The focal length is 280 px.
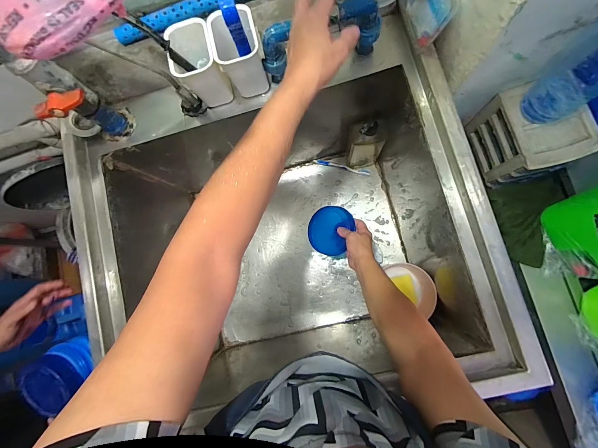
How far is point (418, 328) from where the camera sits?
1.327 ft

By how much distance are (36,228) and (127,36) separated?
4.870 ft

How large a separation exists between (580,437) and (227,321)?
2.984 ft

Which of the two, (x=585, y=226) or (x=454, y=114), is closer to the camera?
(x=454, y=114)

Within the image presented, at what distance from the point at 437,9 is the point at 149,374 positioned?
57.3 cm

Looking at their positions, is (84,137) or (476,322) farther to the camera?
(84,137)

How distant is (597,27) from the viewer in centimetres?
38.5

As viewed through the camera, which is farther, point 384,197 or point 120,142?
point 384,197

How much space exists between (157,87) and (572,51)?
72.2 centimetres

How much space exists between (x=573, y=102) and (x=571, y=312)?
0.463 m

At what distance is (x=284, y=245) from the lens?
0.904 metres

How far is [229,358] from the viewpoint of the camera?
2.844ft

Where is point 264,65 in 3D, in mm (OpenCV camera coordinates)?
(-59, -270, 473)

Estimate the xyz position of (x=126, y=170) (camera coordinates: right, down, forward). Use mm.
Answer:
(-393, -122, 634)

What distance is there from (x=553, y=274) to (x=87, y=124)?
106.6 cm

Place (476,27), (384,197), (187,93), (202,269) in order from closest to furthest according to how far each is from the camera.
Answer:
(202,269)
(476,27)
(187,93)
(384,197)

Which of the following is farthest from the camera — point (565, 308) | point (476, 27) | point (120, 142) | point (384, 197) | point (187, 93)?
point (384, 197)

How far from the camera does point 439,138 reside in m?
0.480

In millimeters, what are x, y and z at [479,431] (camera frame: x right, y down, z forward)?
(164, 189, 252)

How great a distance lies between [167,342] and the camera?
21.7 cm

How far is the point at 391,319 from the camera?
436mm

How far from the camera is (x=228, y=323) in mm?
899

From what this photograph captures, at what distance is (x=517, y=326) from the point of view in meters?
0.415
